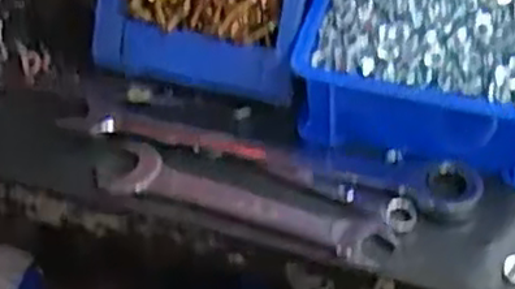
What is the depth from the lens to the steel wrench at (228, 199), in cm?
46.4
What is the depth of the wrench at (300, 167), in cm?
48.1
